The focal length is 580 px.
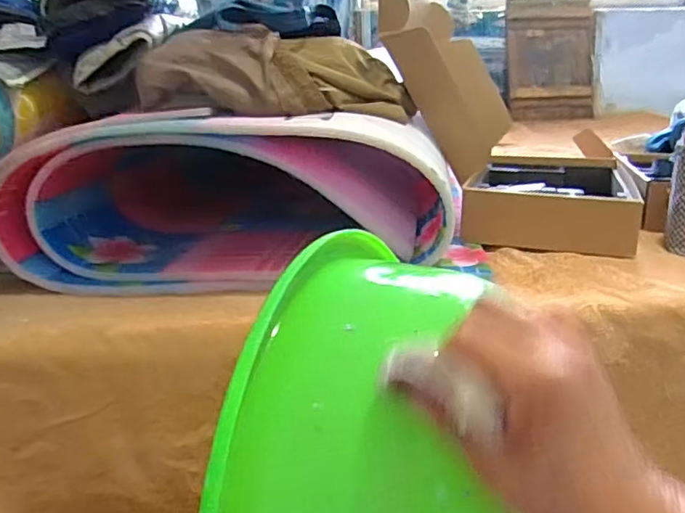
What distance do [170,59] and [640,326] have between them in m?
0.68

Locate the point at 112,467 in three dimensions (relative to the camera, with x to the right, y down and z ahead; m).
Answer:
(-0.266, 0.247, 0.737)

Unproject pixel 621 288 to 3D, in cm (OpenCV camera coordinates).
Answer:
(34.3, 3.9, 68.1)

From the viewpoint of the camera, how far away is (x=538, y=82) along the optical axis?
7.107ft

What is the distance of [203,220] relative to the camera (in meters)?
0.94

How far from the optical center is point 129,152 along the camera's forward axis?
0.92 metres

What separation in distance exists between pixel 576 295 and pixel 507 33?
1797 millimetres

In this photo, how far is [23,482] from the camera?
74.2 centimetres

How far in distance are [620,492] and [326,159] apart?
58.5 centimetres

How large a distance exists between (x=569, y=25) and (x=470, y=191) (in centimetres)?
156.6

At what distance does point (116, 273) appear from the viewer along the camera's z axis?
2.708ft

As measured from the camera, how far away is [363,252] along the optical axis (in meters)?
0.45

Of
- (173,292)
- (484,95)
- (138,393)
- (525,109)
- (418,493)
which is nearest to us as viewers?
(418,493)

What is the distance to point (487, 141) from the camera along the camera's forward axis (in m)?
1.14

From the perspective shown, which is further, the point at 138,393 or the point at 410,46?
the point at 410,46

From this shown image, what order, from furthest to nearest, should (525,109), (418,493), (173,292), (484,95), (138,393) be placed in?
(525,109) → (484,95) → (173,292) → (138,393) → (418,493)

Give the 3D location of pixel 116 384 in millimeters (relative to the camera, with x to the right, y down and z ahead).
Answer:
(-254, 145, 710)

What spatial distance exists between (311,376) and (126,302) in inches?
20.34

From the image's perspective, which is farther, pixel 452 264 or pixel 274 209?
pixel 274 209

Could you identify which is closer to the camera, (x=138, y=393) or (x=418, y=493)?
(x=418, y=493)

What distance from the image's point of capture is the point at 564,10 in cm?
204.3

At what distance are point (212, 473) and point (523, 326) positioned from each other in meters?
0.16

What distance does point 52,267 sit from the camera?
0.81 meters
